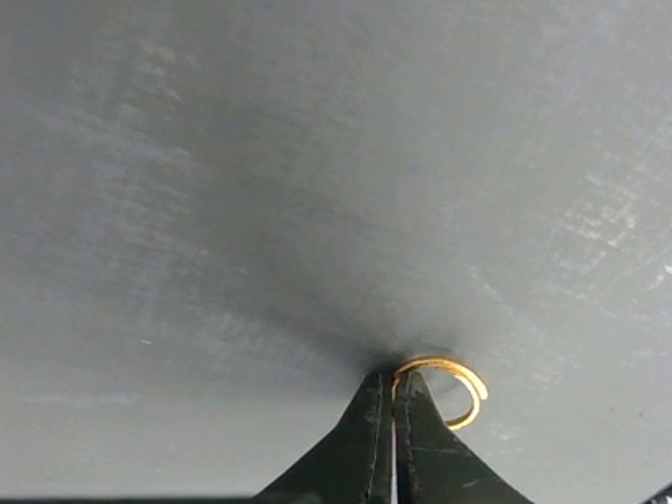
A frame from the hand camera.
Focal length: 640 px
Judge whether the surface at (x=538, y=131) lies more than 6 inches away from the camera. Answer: no
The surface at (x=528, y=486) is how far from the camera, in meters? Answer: 0.187 meters
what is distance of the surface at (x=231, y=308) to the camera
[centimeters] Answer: 12.9 centimeters
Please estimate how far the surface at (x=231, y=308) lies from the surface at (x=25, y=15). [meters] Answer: 0.061 meters
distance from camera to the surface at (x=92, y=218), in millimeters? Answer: 113 millimeters
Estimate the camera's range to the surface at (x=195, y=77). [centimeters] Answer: 9.7 centimeters
